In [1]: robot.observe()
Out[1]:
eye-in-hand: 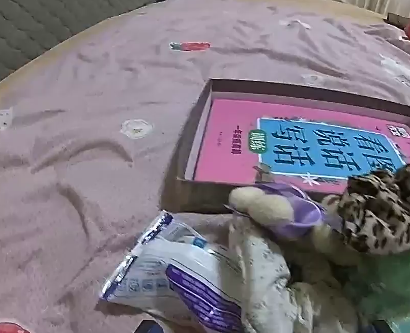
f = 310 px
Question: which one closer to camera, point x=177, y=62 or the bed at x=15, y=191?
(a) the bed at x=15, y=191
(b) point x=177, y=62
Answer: a

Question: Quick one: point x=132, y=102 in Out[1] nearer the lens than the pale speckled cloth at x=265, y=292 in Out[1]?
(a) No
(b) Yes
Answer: a

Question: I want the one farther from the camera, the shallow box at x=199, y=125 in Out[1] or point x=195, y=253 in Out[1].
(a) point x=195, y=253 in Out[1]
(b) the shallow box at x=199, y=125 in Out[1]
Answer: b

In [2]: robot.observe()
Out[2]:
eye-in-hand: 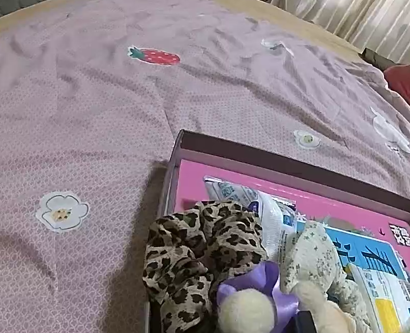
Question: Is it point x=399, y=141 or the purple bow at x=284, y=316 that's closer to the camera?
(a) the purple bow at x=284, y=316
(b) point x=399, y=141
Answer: a

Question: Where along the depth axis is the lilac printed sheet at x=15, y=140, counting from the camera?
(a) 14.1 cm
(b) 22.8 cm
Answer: b

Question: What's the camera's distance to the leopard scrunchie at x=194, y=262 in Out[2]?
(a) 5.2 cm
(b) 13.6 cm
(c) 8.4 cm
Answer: b

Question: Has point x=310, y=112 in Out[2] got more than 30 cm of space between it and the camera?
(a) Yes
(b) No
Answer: a

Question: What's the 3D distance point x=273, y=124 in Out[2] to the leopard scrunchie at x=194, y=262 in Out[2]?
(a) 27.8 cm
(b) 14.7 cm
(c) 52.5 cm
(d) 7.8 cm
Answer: a

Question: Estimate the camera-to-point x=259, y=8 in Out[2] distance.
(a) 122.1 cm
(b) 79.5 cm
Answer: a

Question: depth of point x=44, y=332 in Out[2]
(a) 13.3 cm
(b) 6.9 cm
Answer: a

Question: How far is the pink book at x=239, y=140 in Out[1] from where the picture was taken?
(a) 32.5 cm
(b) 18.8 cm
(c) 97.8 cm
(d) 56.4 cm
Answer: a

